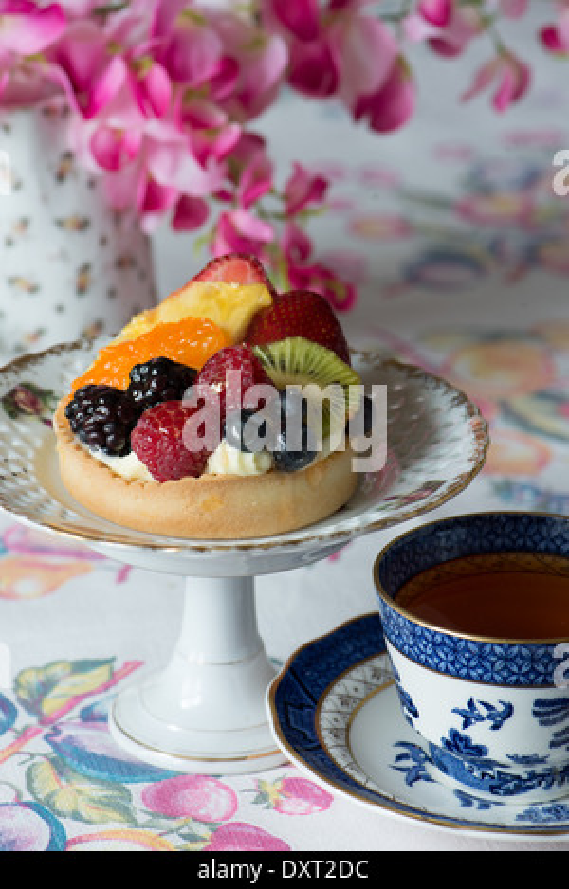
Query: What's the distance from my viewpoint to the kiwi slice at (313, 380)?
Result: 71.0 cm
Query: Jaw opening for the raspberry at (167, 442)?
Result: 2.4 cm
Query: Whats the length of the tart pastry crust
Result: 9.0 cm
